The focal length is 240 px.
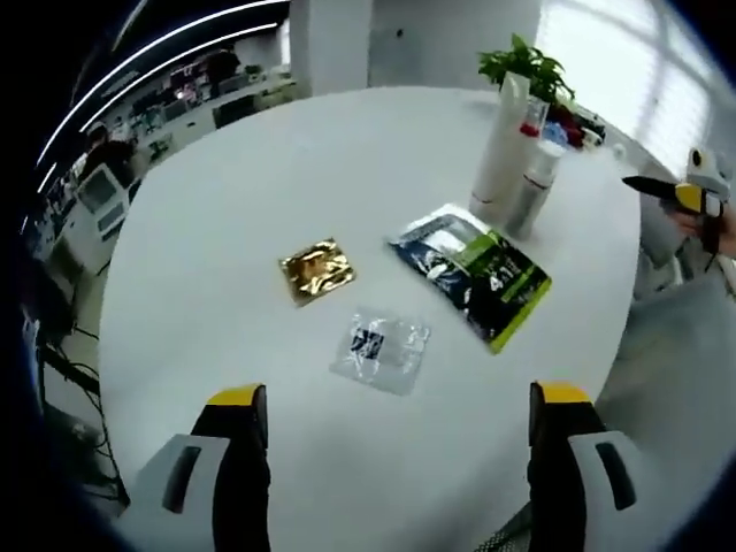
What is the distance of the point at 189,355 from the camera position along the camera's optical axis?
165 mm

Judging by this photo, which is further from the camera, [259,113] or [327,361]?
[259,113]

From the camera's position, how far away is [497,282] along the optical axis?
0.736 feet

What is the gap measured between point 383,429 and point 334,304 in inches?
4.44

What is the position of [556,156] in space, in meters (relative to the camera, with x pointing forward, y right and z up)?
(0.178, 0.164, 0.126)

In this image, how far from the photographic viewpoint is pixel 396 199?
0.984 ft

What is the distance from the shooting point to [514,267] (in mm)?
236

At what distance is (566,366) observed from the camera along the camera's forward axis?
0.178 m

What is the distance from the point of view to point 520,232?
259 mm

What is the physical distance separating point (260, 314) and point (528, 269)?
274mm

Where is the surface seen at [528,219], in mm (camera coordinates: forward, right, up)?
(239, 155, 72)

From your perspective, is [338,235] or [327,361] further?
[338,235]

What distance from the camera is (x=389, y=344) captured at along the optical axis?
0.189 meters

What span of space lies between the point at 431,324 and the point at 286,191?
0.271 m

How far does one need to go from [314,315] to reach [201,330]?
123mm

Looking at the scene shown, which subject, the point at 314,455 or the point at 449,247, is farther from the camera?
the point at 449,247

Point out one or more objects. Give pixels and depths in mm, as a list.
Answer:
- round white table [231,230]: 262 mm
- tall white bottle [503,145]: 197 mm

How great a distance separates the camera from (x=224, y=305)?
0.657 ft
